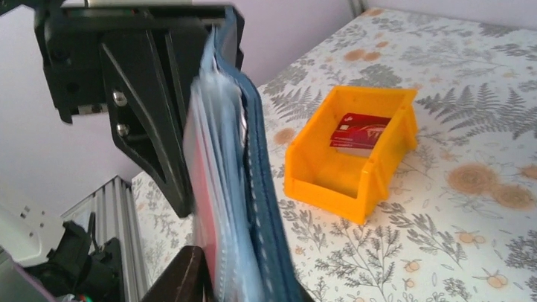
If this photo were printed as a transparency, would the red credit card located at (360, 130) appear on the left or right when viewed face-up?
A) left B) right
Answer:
B)
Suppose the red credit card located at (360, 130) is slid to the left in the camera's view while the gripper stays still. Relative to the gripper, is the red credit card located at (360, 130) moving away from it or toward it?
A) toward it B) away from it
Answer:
A)
